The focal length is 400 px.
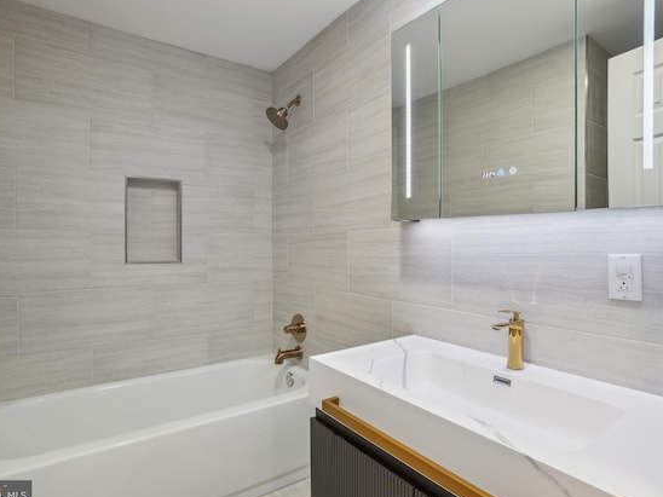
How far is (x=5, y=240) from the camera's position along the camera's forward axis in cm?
193

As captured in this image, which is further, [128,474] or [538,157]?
[128,474]

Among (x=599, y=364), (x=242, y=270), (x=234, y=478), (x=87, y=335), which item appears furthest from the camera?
(x=242, y=270)

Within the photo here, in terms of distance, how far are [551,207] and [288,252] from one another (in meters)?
1.66

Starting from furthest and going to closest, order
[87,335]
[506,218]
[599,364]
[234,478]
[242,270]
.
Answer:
[242,270] → [87,335] → [234,478] → [506,218] → [599,364]

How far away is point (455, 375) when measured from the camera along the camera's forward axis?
1333 mm

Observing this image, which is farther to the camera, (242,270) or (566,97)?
(242,270)

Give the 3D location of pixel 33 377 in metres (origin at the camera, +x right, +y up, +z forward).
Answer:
(-1.50, -0.65, 2.02)

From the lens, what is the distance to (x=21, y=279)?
197 cm

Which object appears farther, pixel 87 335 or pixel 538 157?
pixel 87 335

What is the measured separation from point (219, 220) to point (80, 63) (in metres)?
1.08

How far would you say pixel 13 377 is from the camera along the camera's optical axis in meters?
1.97

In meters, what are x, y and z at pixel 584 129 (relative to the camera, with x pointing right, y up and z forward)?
(0.69, 0.32, 1.08)

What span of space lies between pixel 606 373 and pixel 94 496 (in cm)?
178

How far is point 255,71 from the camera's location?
2639 mm

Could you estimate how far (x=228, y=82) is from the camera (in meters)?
2.53

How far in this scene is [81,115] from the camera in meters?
2.10

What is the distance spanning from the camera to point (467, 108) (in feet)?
4.55

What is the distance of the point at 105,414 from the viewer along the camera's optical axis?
2.13m

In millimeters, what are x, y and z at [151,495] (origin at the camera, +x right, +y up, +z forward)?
(-708, -973, 1575)

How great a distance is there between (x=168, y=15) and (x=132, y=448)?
202 cm

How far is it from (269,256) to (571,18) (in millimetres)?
2059

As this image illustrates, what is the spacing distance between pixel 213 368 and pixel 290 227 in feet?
3.24
